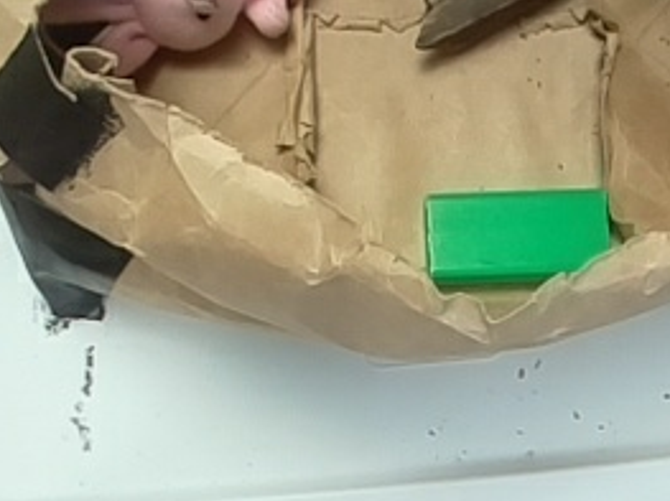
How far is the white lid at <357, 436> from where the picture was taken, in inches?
roughly 11.2 in

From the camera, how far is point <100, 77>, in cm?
roughly 18.1 cm

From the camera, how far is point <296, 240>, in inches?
roughly 6.8 in

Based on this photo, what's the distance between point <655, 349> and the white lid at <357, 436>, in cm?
roughly 10.7 cm

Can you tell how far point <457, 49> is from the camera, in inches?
roughly 12.1 in

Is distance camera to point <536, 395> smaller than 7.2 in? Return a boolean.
false

